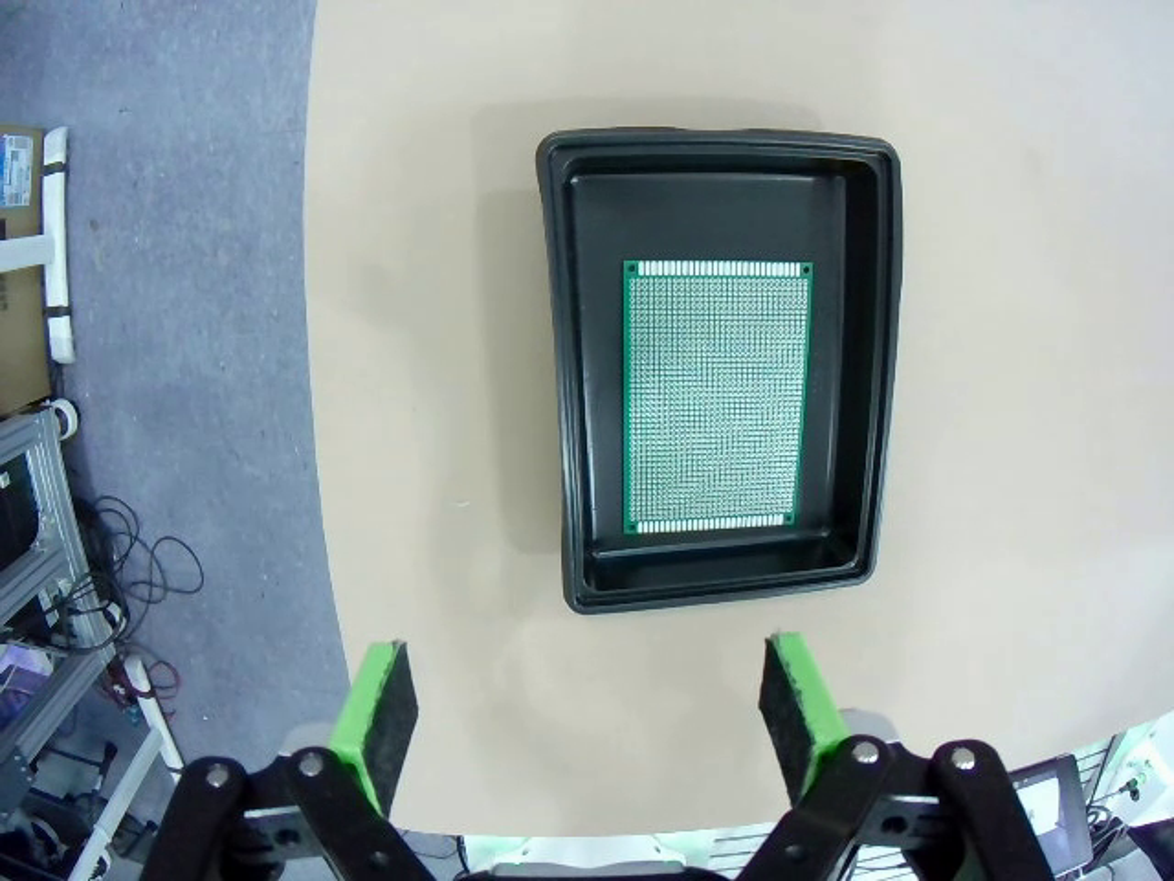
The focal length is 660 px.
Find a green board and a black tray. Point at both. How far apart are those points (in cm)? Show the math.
Green board: pixel (716, 329), depth ~ 26.4 cm
Black tray: pixel (650, 193), depth ~ 24.3 cm
Offset in the image plane ~ 5.8 cm
Depth offset = 26.4 - 24.3 = 2.1 cm
Total distance = sqrt(offset in the image plane**2 + depth offset**2) = sqrt(5.8**2 + 2.1**2) = 6.2 cm
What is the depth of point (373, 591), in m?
0.298
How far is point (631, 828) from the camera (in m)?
0.367
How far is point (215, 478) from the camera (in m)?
1.185
